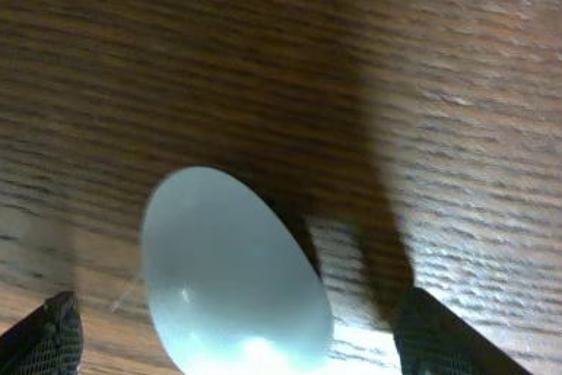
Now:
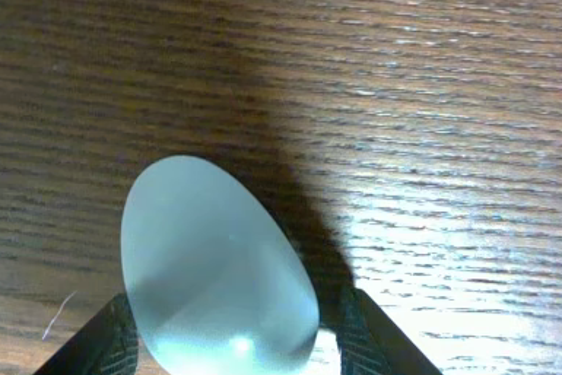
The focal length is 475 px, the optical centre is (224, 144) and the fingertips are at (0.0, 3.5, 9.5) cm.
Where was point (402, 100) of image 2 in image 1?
[500, 113]
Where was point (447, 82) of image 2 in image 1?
[549, 100]
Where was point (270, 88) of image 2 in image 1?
[370, 88]
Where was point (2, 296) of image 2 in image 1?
[78, 266]
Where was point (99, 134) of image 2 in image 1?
[195, 118]
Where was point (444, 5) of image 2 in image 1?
[558, 22]
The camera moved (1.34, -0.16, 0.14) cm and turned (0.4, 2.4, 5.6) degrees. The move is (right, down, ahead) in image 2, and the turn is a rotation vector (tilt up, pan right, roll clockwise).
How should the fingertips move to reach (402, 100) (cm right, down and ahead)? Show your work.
Match in image 1: (500, 113)
Lens distortion: small
With the camera's turn undone = (500, 113) rotated by (-0.4, -2.4, -5.6) degrees = (470, 92)
Shift in x = 470 - 402 = 68 px
Pixels from centre = 470 - 224 = 246 px
Depth = (focal length * move right - pixels from centre * move ahead) / shift = (475 * 1.34 - 246 * 0.14) / 68 = (636.5 - 34.44) / 68 = 602.06 / 68 = 8.9 cm
Right of the camera = (x - centre x) * depth / focal length = (402 - 224) * 8.9 / 475 = 3.3 cm
Down from the camera = (y - centre y) * depth / focal length = (100 - 144) * 8.9 / 475 = -0.8 cm
Offset = (right, down, depth) - fingertips = (3.3, -0.8, 8.9) - (0.0, 3.5, 9.5) = (3.3, -4.3, -0.6) cm
Would the fingertips close on that exact spot? no
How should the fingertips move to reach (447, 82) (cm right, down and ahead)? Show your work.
Match in image 1: (549, 100)
Lens distortion: small
With the camera's turn undone = (549, 100) rotated by (-0.4, -2.4, -5.6) degrees = (515, 75)
Shift in x = 515 - 447 = 68 px
Pixels from centre = 515 - 224 = 291 px
Depth = (focal length * move right - pixels from centre * move ahead) / shift = (475 * 1.34 - 291 * 0.14) / 68 = (636.5 - 40.74) / 68 = 595.76 / 68 = 8.8 cm
Right of the camera = (x - centre x) * depth / focal length = (447 - 224) * 8.8 / 475 = 4.1 cm
Down from the camera = (y - centre y) * depth / focal length = (82 - 144) * 8.8 / 475 = -1.1 cm
Offset = (right, down, depth) - fingertips = (4.1, -1.1, 8.8) - (0.0, 3.5, 9.5) = (4.1, -4.6, -0.7) cm
Would the fingertips close on that exact spot? no
